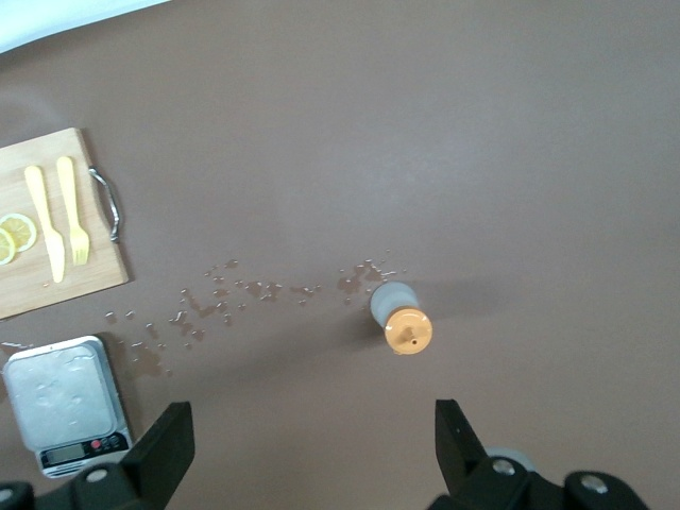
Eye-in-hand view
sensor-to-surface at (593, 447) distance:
63.8 centimeters
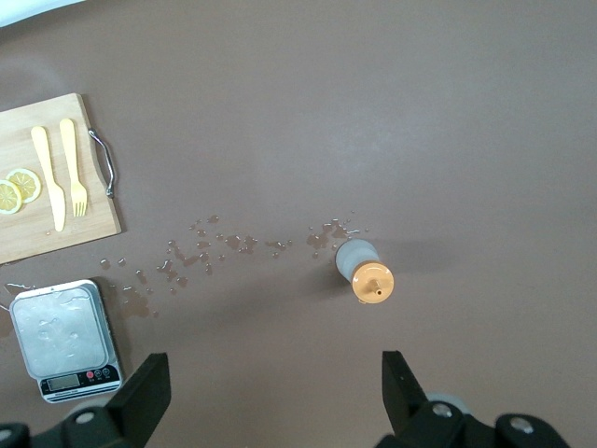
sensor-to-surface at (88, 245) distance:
62.5 centimeters
